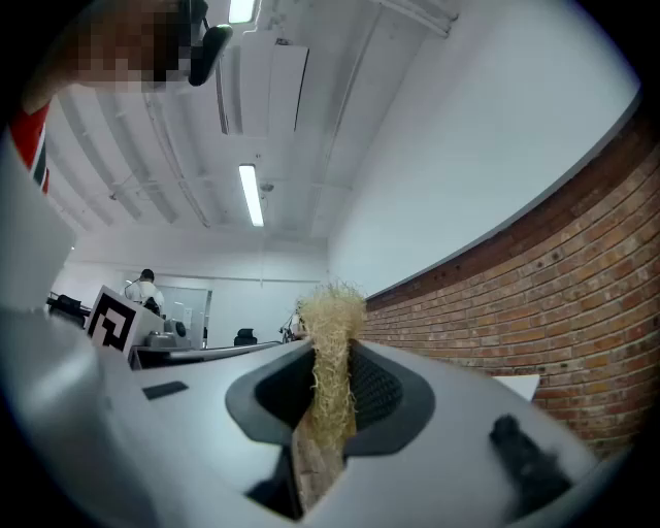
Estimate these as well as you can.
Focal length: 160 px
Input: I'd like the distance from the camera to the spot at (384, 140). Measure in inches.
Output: Maybe 56.1 in.
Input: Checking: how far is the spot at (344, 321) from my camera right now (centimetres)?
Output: Looks like 9.6 cm.
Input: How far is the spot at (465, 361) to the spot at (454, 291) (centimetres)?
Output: Approximately 45.6 cm.
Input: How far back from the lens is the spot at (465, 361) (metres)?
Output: The spot at (465, 361) sits about 0.689 m away.
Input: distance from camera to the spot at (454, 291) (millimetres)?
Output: Estimated at 862 mm.
